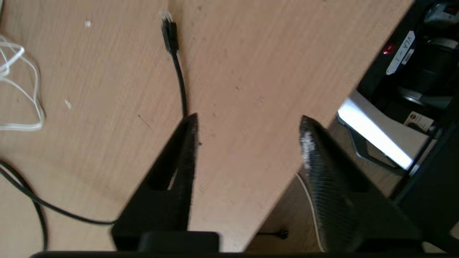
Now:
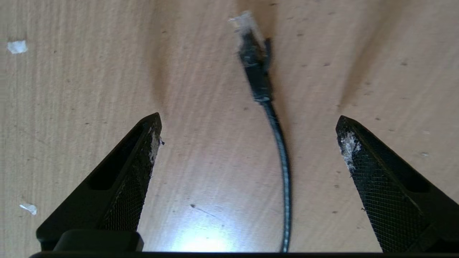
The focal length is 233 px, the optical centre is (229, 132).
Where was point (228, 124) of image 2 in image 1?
[160, 67]
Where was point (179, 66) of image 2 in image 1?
[143, 35]
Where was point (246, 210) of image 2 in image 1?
[165, 125]
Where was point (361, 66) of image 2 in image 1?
[220, 41]
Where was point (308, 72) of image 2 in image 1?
[196, 42]
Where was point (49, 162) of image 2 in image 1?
[83, 78]
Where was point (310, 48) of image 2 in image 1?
[197, 31]
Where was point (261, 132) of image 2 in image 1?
[174, 73]
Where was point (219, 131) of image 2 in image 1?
[155, 70]
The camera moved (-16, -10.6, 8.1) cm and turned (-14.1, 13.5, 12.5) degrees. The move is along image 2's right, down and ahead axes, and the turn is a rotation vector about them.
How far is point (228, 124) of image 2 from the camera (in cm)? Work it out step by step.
Same point in image 1: (160, 67)
Lens distortion: small
Corrected for the turn = (160, 67) rotated by (14.1, -13.5, -12.5) degrees = (60, 15)
Shift in x = 60 − 228 = -168 px
Pixels from centre = 60 − 229 = -169 px
Depth = (focal length × move right − pixels from centre × move ahead) / shift = (233 × (-16) − (-169) × 8.1) / (-168) = (-3728 − (-1368.9)) / (-168) = -2359.1 / (-168) = 14.0 cm
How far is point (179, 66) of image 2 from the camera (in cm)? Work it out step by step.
Same point in image 1: (143, 35)
Lens distortion: small
Corrected for the turn = (143, 35) rotated by (14.1, -13.5, -12.5) degrees = (19, -28)
Shift in x = 19 − 179 = -160 px
Pixels from centre = 19 − 229 = -210 px
Depth = (focal length × move right − pixels from centre × move ahead) / shift = (233 × (-16) − (-210) × 8.1) / (-160) = (-3728 − (-1701)) / (-160) = -2027 / (-160) = 12.7 cm
